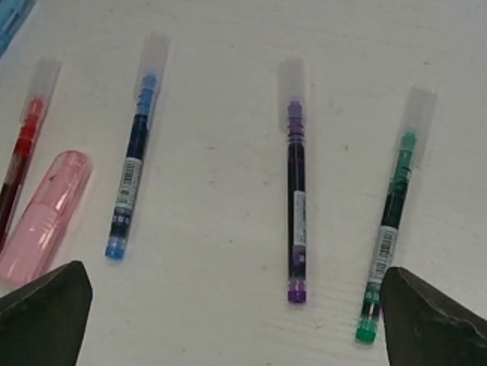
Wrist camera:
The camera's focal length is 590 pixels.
is it lined up with the purple pen near (295, 197) within 50 millimetres or not
(yes/no)

no

Checking: how far is the purple pen near (295, 197) from my camera right now? Measure in mm. Number only.

314

Is the pink highlighter positioned to the left or right of the gripper in this frame?

left

Estimate how much forward motion is left before the fingertips draw level with the blue pen near (134, 168). Measure in mm. Number only.

151

What is the Euclidean distance from the gripper fingertips to the green pen near (391, 224)? Measure in mm. Number only.

172

The gripper tips — how far from the red pen near (12, 186)? Measure in mm. Number only.

246

Estimate the distance between the camera and the pink highlighter. Measure in mm. Number only.

330

